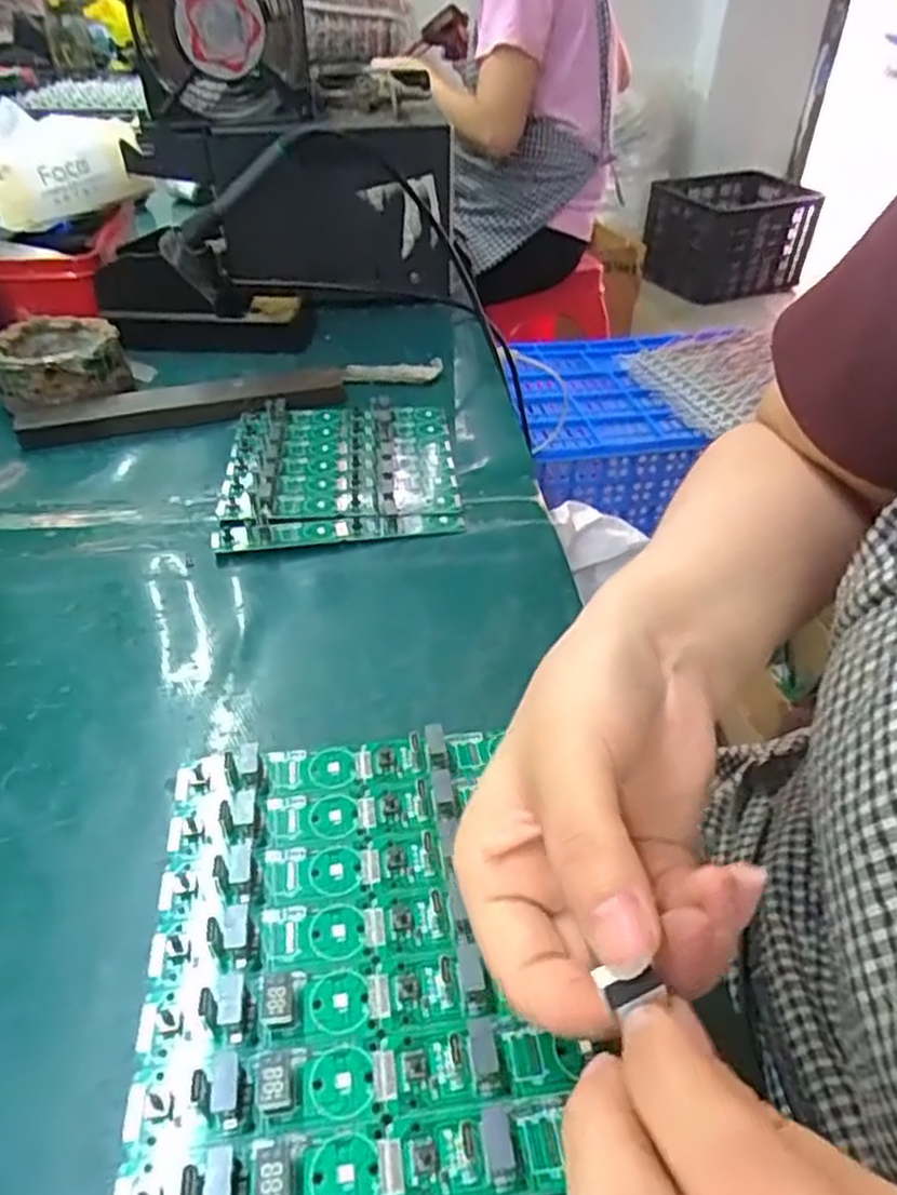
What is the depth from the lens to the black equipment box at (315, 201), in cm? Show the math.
Edges: (213, 186), (449, 186)
Real size across the view: about 19.1 cm
Size in the image = 449 - 213 = 236 px
Focal length: about 790 px
Depth = focal length * real size / size in the image = 790 * 19.1 / 236 = 63.9 cm
